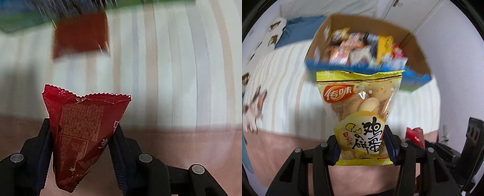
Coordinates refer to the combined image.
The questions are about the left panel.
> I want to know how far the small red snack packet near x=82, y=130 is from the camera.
I'd estimate 0.094 m.
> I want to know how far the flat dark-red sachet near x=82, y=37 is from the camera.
I'd estimate 0.253 m.
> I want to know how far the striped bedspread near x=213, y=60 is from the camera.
I'd estimate 0.199 m.
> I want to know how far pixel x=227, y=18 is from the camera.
I'd estimate 0.195 m.
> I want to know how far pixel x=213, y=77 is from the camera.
I'd estimate 0.197 m.
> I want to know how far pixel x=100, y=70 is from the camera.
I'd estimate 0.242 m.
